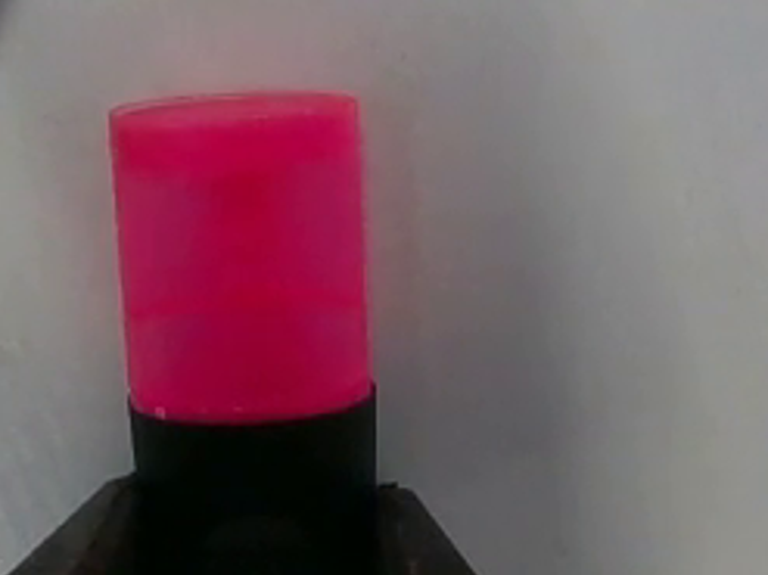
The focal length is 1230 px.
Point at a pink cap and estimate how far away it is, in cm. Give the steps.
Pixel: (234, 184)
Opposite edges: (122, 266), (361, 251)
Size in pixels = √((361 - 122)² + (266 - 251)²) = 239 px
Actual size ≈ 2.5 cm
Depth = focal length · actual size / size in pixels = 1230 · 2.5 / 239 = 12.9 cm
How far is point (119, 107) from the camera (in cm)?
13.2
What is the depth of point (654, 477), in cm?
15.1
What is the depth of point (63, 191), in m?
0.135
